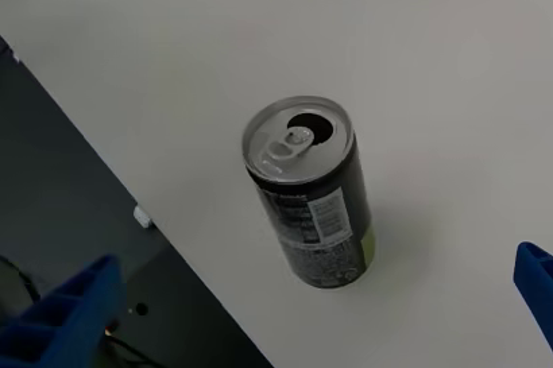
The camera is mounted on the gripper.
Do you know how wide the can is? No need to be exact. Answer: About 50 mm
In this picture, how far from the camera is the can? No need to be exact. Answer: About 231 mm
